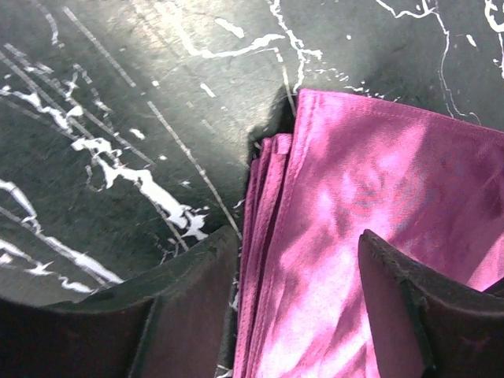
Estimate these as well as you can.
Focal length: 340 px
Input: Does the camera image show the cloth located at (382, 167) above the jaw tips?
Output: Yes.
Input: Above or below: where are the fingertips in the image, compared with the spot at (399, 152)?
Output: Below.
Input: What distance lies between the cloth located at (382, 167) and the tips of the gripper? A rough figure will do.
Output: 62 millimetres.
